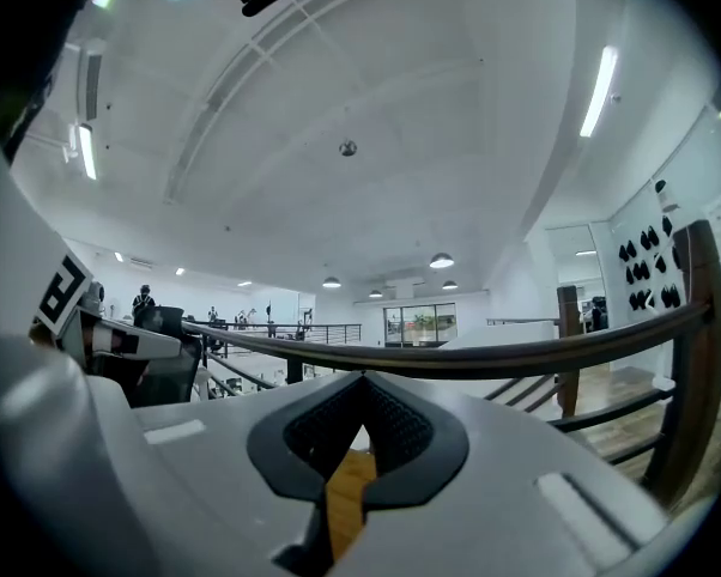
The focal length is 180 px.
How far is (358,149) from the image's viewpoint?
221.4 centimetres

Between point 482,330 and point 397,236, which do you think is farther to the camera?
point 397,236

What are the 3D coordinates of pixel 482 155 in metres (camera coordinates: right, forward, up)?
(1.877, 2.063, 2.079)

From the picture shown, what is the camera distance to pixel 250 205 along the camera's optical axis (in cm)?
312.0

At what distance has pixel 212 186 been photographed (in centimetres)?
249.7

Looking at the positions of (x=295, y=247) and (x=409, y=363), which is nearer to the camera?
(x=409, y=363)

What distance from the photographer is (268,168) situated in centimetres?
241.1

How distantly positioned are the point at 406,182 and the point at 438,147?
2.623 feet

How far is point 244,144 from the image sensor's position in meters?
1.928

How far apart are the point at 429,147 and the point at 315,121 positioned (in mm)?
1633

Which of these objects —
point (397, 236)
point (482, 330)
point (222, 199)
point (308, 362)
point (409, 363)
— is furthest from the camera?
point (397, 236)

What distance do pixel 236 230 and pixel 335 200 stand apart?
7.682 ft

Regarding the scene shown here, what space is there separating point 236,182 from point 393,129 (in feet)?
8.933

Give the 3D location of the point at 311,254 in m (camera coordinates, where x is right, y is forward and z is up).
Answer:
(-1.399, 5.051, 0.979)

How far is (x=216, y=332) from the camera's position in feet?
3.715

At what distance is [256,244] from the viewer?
401.6cm

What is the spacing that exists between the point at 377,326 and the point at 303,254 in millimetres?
3512

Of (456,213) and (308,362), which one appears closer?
(308,362)

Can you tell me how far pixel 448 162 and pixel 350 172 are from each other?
1.594 m

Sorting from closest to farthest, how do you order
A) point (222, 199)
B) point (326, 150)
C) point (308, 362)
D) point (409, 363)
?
1. point (409, 363)
2. point (308, 362)
3. point (326, 150)
4. point (222, 199)

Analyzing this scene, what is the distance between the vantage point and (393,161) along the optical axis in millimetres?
2401

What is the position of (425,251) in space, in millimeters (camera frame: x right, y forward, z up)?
(1838, 4835, 1031)

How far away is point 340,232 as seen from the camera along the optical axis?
4136mm
